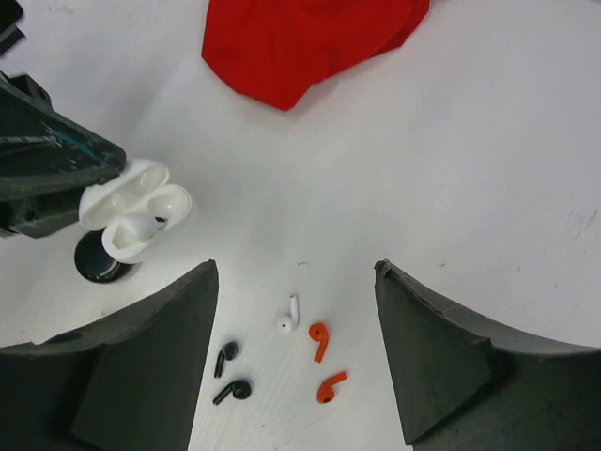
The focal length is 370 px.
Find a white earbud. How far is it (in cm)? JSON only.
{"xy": [286, 324], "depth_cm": 31.1}
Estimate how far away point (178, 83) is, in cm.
35.6
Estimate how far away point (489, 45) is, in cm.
37.5
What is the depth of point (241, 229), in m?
0.330
